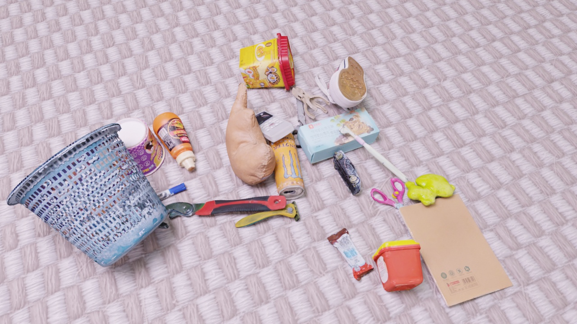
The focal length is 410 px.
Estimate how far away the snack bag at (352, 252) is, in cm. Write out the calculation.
Opposite edges: (336, 232), (365, 274)
Actual size across the view: about 9.9 cm
Size in the image = sqrt((365 - 336)^2 + (274 - 232)^2) = 51 px
Distance from the camera = focal length * actual size / size in the image = 410 * 9.9 / 51 = 79.6 cm
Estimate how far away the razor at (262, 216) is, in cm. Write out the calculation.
Opposite edges: (236, 227), (297, 208)
Actual size across the view: about 13.2 cm
Size in the image = sqrt((297 - 236)^2 + (227 - 208)^2) = 64 px
Distance from the camera = focal length * actual size / size in the image = 410 * 13.2 / 64 = 84.6 cm
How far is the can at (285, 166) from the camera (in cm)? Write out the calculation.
Opposite edges: (281, 138), (293, 199)
Actual size across the view: about 13.4 cm
Size in the image = sqrt((293 - 281)^2 + (199 - 138)^2) = 62 px
Distance from the camera = focal length * actual size / size in the image = 410 * 13.4 / 62 = 88.6 cm
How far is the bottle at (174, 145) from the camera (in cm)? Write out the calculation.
Opposite edges: (157, 116), (195, 169)
Actual size across the view: about 14.6 cm
Size in the image = sqrt((195 - 157)^2 + (169 - 116)^2) = 65 px
Distance from the camera = focal length * actual size / size in the image = 410 * 14.6 / 65 = 92.1 cm
